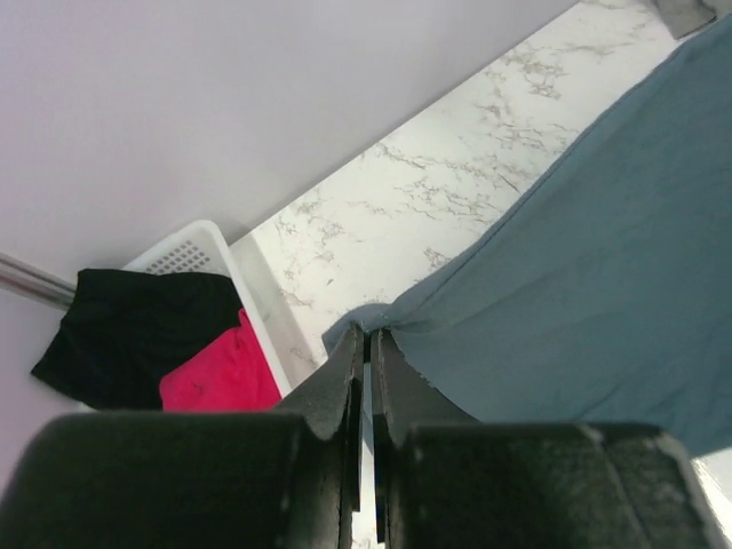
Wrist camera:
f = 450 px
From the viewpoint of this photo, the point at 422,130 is 73.2 centimeters away.
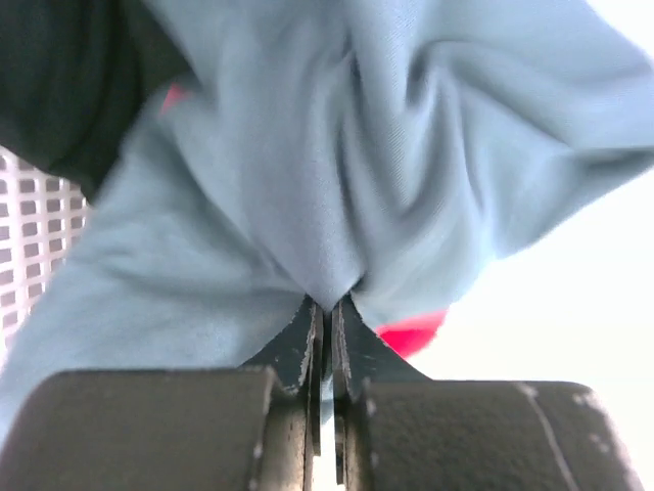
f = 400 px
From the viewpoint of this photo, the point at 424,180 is 14.0 centimeters away.
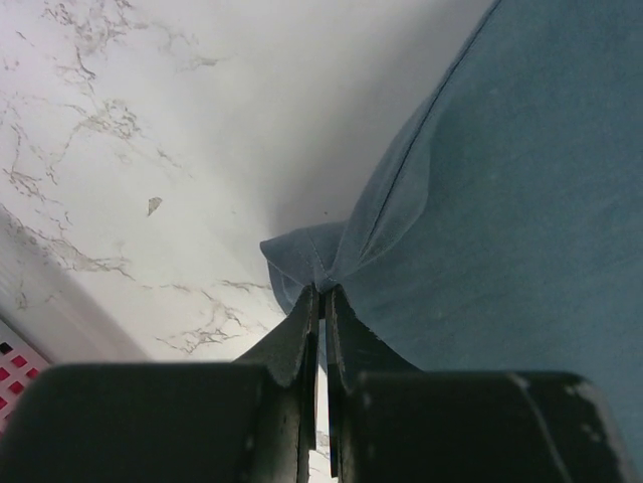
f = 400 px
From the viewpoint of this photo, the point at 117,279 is 22.0 centimeters away.
